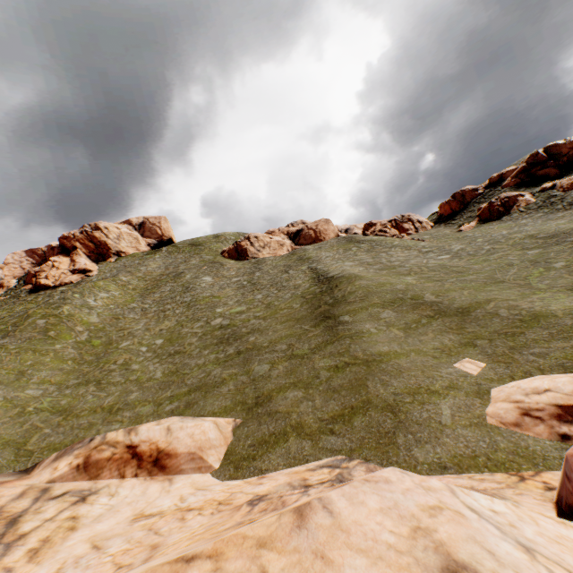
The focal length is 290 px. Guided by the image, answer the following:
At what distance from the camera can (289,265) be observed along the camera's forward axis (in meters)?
42.7

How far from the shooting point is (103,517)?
25.9 feet

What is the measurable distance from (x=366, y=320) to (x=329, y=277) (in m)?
11.3

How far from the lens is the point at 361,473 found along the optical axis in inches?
318

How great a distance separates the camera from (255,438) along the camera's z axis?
455 inches

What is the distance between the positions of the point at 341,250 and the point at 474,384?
34125 mm

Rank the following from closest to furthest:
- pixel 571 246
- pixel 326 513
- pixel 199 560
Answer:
pixel 199 560
pixel 326 513
pixel 571 246

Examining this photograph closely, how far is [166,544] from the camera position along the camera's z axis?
552cm

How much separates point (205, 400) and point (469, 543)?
15.3m

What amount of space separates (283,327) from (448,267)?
16.0 meters

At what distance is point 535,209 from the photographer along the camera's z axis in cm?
3603

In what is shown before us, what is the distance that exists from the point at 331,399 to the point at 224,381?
306 inches

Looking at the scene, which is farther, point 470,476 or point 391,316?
point 391,316

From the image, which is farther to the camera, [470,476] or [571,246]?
[571,246]

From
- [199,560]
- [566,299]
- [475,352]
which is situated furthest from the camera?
[566,299]

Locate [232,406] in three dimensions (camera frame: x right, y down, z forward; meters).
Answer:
(-2.73, 6.06, 14.43)

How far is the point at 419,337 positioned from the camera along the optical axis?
15.1 m

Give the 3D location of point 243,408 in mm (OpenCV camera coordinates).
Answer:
(-2072, 5955, 13961)

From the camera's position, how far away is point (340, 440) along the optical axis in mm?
9820

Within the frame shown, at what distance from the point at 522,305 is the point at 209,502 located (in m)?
16.7

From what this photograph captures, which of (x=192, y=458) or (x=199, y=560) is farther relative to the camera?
(x=192, y=458)

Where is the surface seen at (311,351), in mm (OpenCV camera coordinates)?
(1457, 3841, 16953)

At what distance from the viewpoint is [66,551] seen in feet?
21.0
